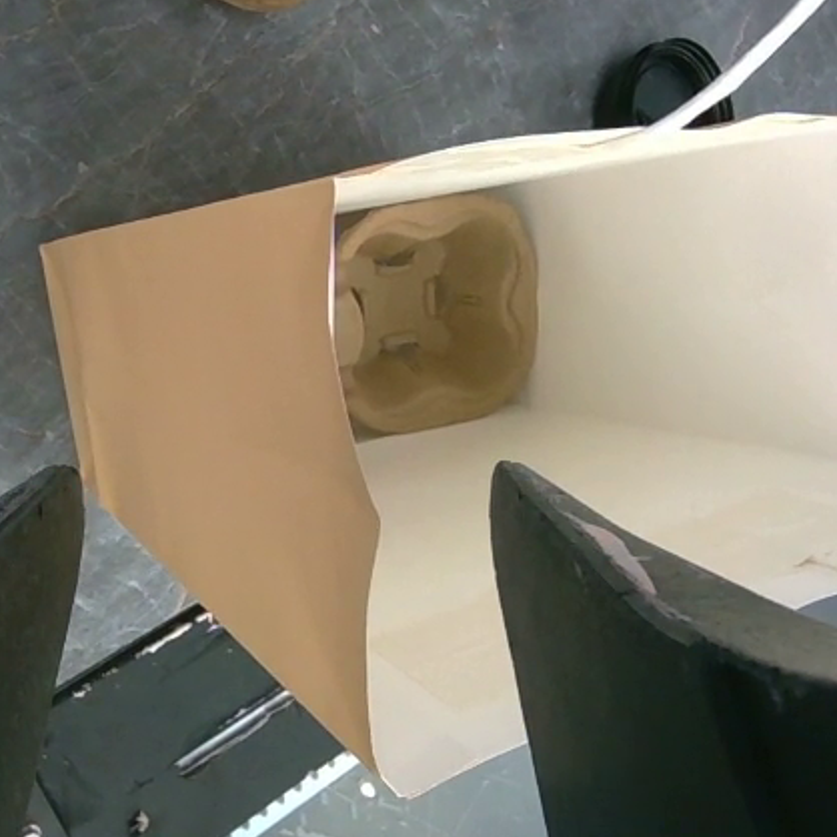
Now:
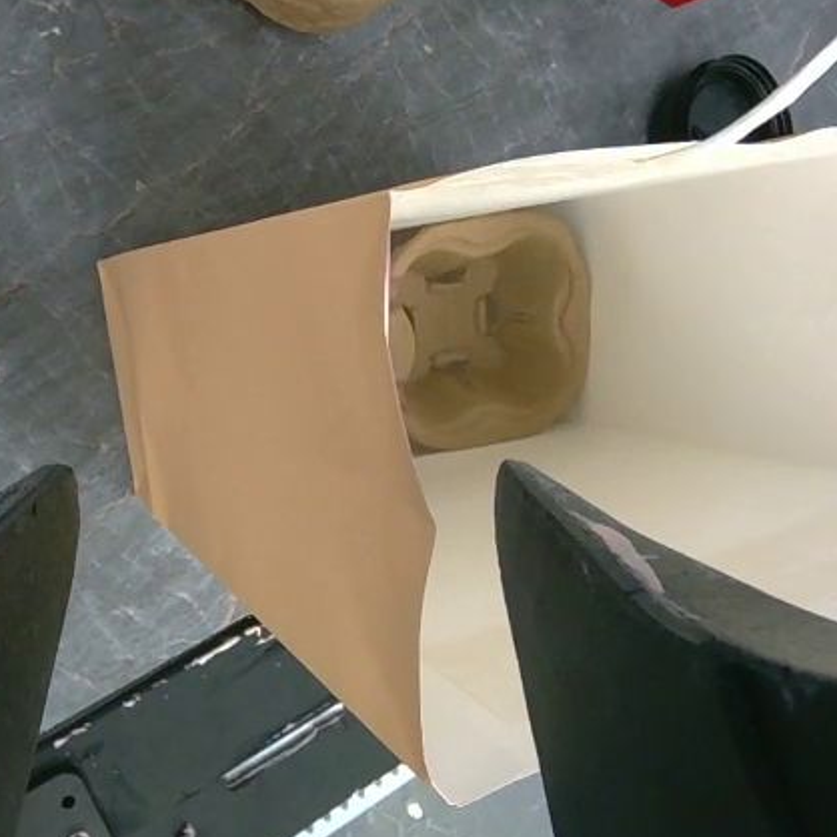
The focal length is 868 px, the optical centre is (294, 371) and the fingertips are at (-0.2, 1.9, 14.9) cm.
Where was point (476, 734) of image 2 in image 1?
[424, 723]
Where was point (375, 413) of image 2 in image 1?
[319, 403]
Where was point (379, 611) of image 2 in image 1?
[327, 602]
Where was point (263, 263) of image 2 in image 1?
[206, 249]
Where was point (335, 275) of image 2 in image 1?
[279, 263]
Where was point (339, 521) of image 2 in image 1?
[285, 513]
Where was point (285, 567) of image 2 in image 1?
[233, 558]
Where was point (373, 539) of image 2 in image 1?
[320, 531]
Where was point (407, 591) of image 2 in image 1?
[353, 581]
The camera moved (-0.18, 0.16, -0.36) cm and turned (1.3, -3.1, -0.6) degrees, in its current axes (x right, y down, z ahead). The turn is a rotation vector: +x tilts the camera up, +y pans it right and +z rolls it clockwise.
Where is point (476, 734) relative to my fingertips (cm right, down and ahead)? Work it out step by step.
In image 1: (424, 723)
Lens distortion: small, but the parallax is too slight for a reliable depth
Estimated depth ≈ 17.6 cm
Right of the camera = (x − centre x) × depth / focal length = (476 − 294) × 17.6 / 868 = 3.7 cm
Down from the camera = (y − centre y) × depth / focal length = (734 − 371) × 17.6 / 868 = 7.4 cm
From the fingertips = (right, down, depth) − fingertips = (3.7, 7.4, 17.6) − (-0.2, 1.9, 14.9) = (3.9, 5.5, 2.7) cm
Between the fingers? no
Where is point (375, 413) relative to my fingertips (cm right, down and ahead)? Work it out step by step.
In image 1: (319, 403)
Lens distortion: small, but the parallax is too slight for a reliable depth
Estimated depth ≈ 15.7 cm
Right of the camera = (x − centre x) × depth / focal length = (375 − 294) × 15.7 / 868 = 1.5 cm
Down from the camera = (y − centre y) × depth / focal length = (413 − 371) × 15.7 / 868 = 0.8 cm
From the fingertips = (right, down, depth) − fingertips = (1.5, 0.8, 15.7) − (-0.2, 1.9, 14.9) = (1.7, -1.1, 0.8) cm
Between the fingers? maybe
